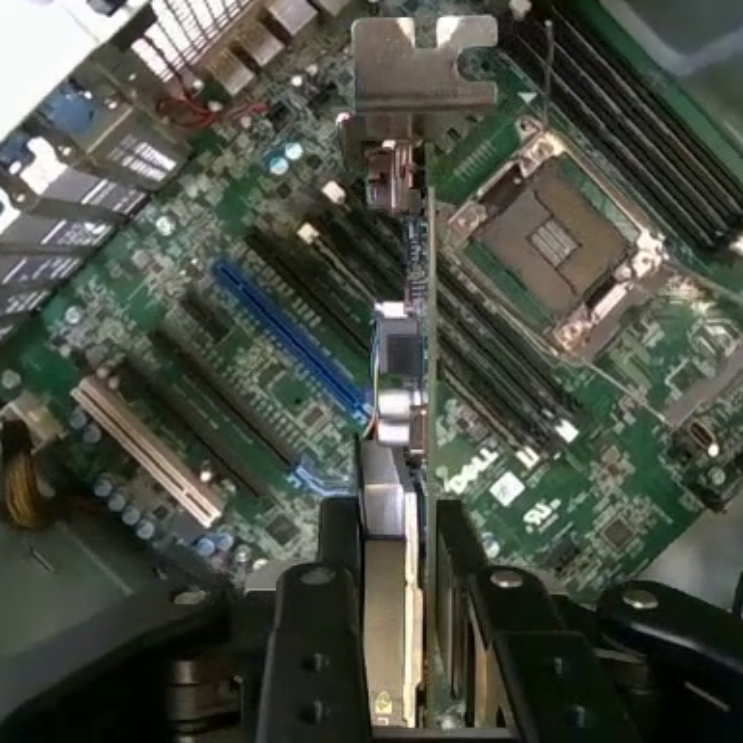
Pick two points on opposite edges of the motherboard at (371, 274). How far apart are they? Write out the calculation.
True size ≈ 29.0 cm
Endpoints: (197, 119), (670, 540)
Size in pixels = √((670 − 197)² + (540 − 119)²) = 633 px
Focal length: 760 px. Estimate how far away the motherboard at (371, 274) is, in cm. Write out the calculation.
Depth = focal length × true size ÷ size in pixels = 760 × 29.0 ÷ 633 = 34.8 cm
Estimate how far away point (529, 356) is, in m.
0.345
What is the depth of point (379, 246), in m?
0.340
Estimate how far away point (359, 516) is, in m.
0.136
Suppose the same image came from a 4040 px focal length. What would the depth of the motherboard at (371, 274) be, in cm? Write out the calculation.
Depth = focal length × true size ÷ size in pixels = 4040 × 29.0 ÷ 633 = 185.1 cm
